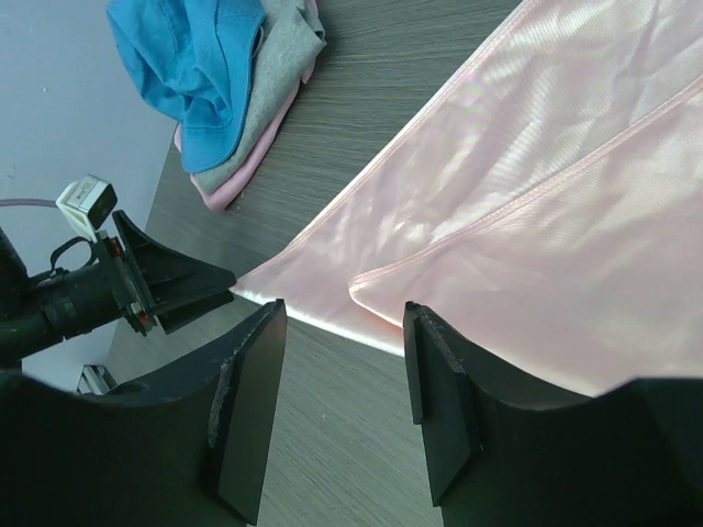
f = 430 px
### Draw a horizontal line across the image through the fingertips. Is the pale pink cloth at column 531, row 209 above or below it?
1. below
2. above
2

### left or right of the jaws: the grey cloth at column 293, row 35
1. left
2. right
1

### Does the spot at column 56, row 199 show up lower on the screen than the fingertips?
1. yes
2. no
2

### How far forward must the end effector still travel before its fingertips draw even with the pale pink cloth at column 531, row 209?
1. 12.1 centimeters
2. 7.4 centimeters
1

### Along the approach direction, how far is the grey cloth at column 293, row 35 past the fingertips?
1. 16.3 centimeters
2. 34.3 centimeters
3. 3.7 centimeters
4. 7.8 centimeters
2

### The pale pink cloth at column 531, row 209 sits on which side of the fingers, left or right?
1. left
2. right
2

